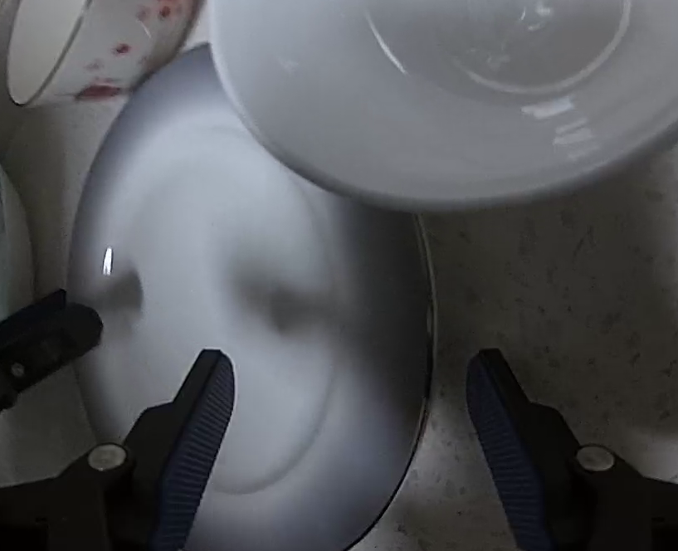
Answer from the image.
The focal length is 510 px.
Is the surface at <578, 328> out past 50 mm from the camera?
yes
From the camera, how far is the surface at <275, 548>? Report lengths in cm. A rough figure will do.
16 cm
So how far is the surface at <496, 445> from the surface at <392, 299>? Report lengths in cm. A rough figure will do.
6 cm
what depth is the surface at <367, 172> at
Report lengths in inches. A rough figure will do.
3 in
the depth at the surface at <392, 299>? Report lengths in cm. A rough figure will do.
14 cm
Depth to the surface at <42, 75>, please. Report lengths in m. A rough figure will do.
0.20 m
